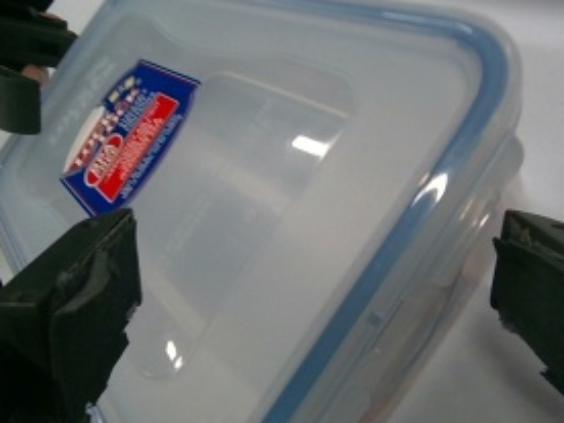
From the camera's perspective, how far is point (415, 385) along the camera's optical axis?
137mm

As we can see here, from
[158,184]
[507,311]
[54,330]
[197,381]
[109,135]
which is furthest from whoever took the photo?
[197,381]

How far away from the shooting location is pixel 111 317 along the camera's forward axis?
7.7cm

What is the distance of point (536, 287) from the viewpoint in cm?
8.1

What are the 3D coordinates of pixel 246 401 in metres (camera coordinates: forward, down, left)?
(0.157, 0.067, 0.013)

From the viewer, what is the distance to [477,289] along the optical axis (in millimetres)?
137

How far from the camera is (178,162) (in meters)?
0.127

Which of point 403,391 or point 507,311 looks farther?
point 403,391

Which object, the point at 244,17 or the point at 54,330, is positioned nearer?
the point at 54,330

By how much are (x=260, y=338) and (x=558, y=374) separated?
0.090 meters

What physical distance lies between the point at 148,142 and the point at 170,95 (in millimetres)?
17

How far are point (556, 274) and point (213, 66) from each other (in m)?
0.108

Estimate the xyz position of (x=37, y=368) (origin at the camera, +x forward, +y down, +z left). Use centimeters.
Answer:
(6.1, 2.2, 3.4)

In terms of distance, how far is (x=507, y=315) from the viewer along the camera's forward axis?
0.296 ft

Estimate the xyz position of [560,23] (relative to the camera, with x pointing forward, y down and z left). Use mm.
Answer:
(154, -66, -97)

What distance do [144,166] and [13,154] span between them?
0.100 meters

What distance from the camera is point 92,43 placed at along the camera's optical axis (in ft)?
0.631

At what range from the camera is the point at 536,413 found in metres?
0.118

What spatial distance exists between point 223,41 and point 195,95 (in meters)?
0.022

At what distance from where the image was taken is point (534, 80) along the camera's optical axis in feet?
0.497

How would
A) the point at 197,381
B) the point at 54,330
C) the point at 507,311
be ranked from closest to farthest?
1. the point at 54,330
2. the point at 507,311
3. the point at 197,381

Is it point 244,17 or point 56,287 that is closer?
point 56,287
